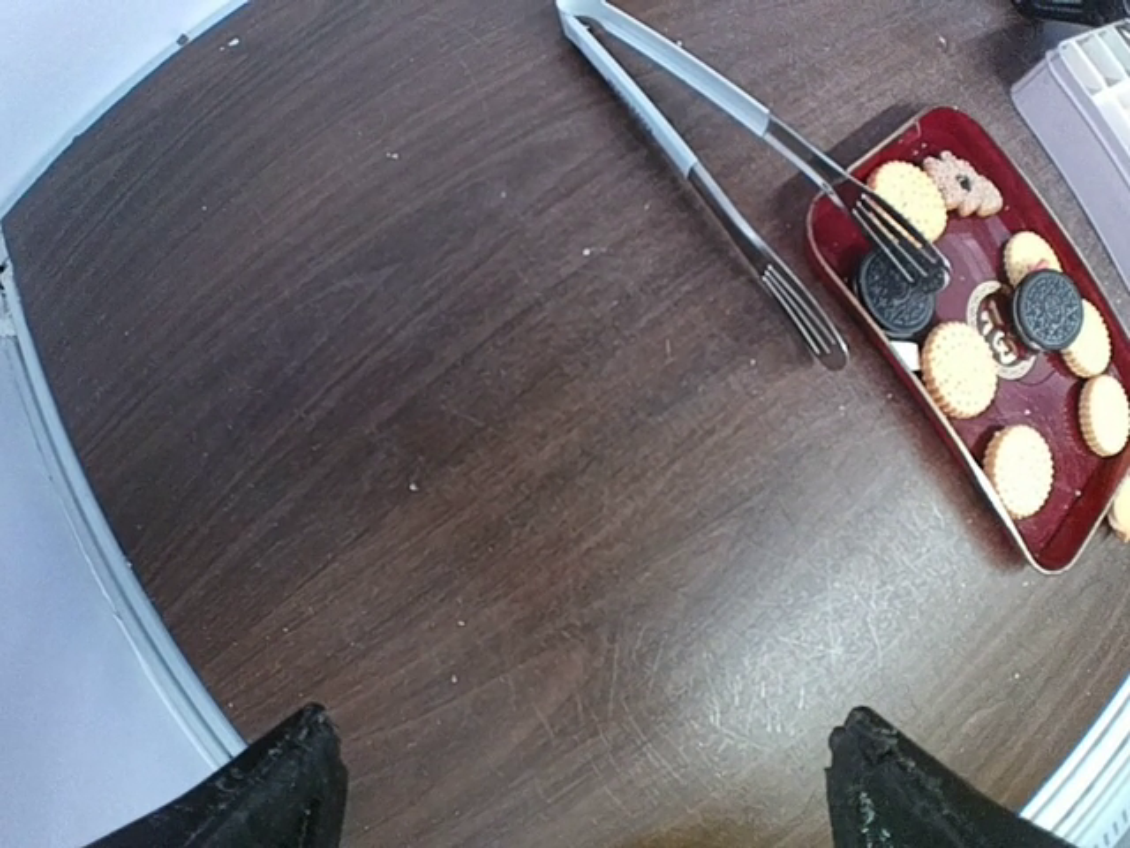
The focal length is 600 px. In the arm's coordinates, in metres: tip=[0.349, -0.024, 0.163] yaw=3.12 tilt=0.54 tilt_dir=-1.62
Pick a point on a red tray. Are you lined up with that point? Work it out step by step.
Red tray: pixel (1042, 398)
Going straight down, the gripper lands at: (578, 608)
Error right in the image ≈ 0.262 m
Error up in the image ≈ 0.099 m
Image right, in the arm's axes = (cos(yaw), sin(yaw)) = (cos(3.12), sin(3.12)) = (-1.000, 0.022)
Image up, in the arm's axes = (-sin(yaw), cos(yaw)) = (-0.022, -1.000)
Move = error right × image right + error up × image up = 0.262 × (-1.000, 0.022) + 0.099 × (-0.022, -1.000) = (-0.264, -0.093) m
New position = tip + move = (0.349, -0.024) + (-0.264, -0.093) = (0.085, -0.117) m
Distance to move = √((-0.264)² + (-0.093)²) = 0.280 m
Lined up (within 0.02 m)? 0.280 ≥ 0.02, so no
